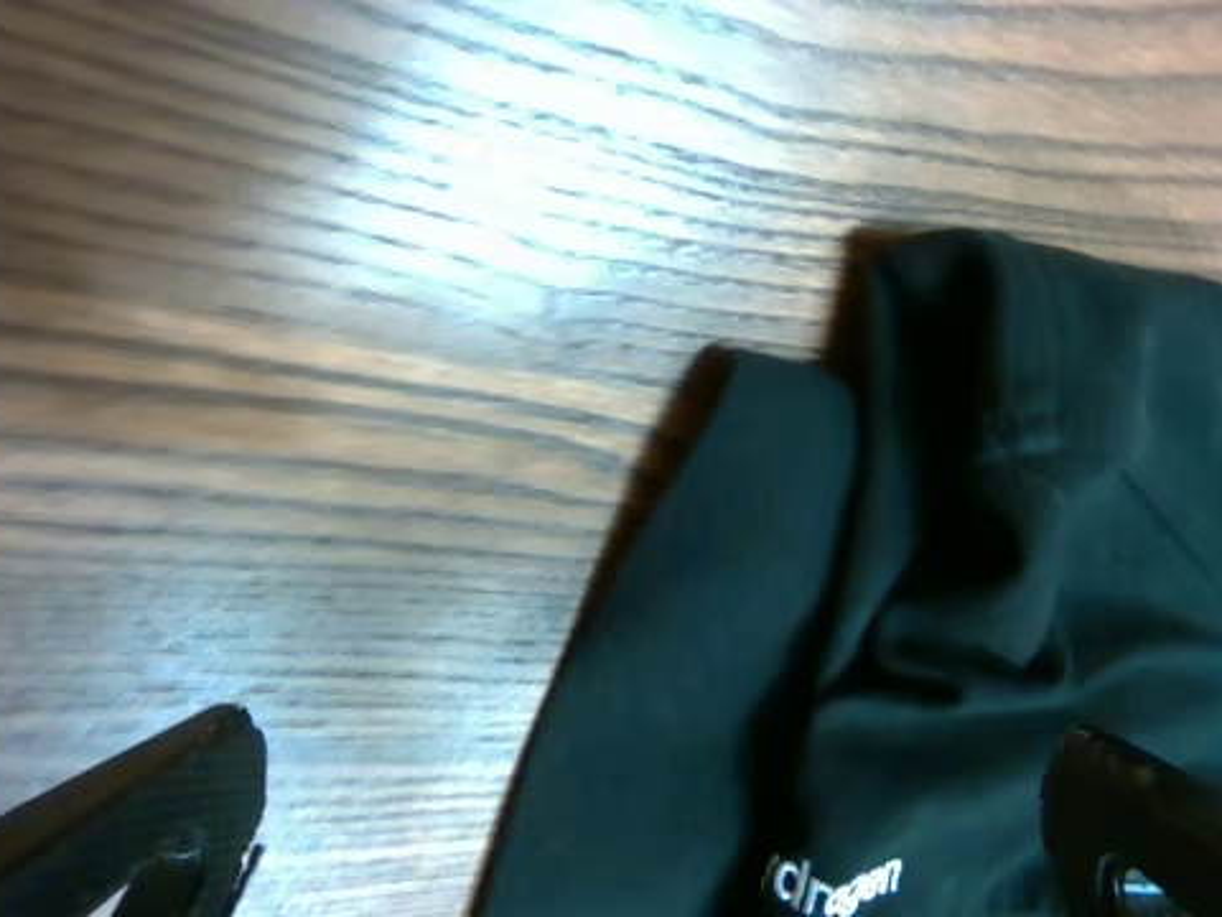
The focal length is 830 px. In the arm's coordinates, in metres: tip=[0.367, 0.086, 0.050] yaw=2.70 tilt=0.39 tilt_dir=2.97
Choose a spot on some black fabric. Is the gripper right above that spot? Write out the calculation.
Black fabric: at (823, 648)
Where the gripper would land: (529, 539)
Offset right in the image ≈ 0.054 m
Offset up in the image ≈ -0.027 m
Image right, in the arm's axes = (cos(yaw), sin(yaw)) = (cos(2.70), sin(2.70)) = (-0.904, 0.427)
Image up, in the arm's axes = (-sin(yaw), cos(yaw)) = (-0.427, -0.904)
Move = offset right × image right + offset up × image up = 0.054 × (-0.904, 0.427) + (-0.027) × (-0.427, -0.904) = (-0.037, 0.047) m
New position = tip + move = (0.367, 0.086) + (-0.037, 0.047) = (0.330, 0.133) m
Length of the move = √((-0.037)² + 0.047²) = 0.060 m
Lined up (within 0.02 m)? 0.060 ≥ 0.02, so no
